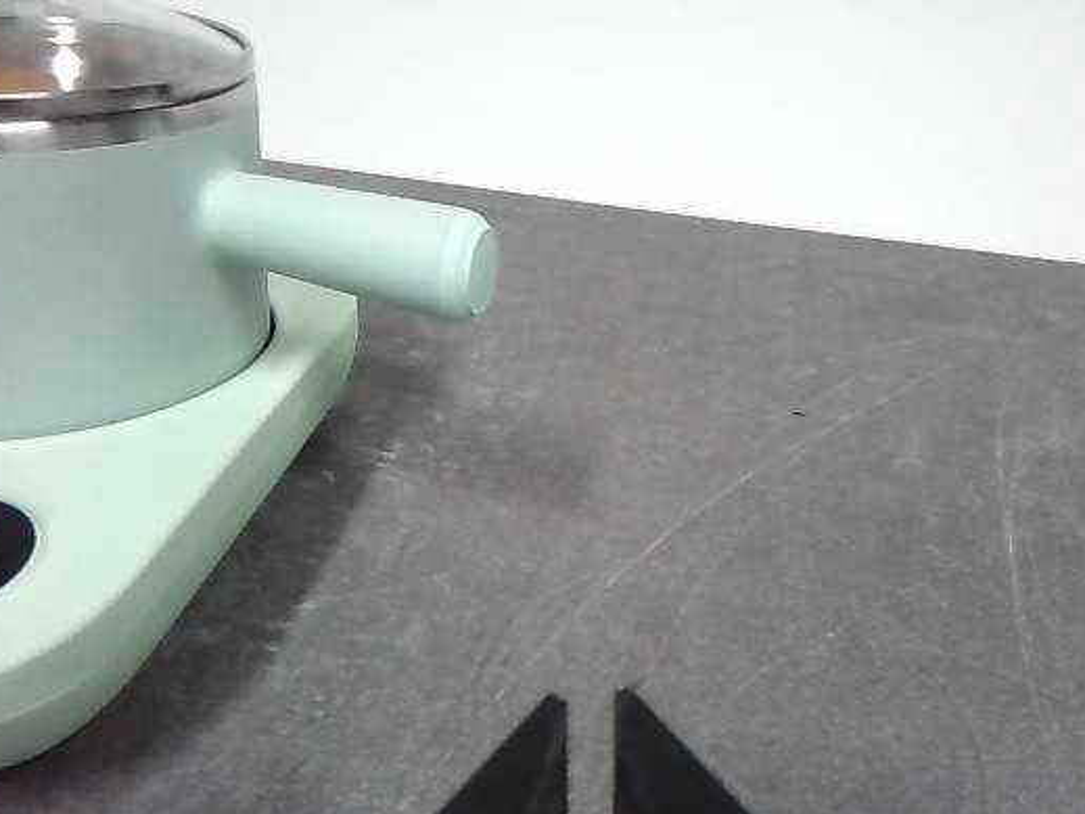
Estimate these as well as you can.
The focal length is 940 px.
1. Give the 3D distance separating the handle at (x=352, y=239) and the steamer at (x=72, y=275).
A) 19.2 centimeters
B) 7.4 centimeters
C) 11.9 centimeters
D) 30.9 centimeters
B
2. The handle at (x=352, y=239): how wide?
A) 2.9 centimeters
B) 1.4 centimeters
A
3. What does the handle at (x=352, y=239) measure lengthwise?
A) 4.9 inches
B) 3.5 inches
B
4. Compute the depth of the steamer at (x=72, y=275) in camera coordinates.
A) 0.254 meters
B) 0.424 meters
A
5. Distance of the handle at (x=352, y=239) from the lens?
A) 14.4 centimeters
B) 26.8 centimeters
B
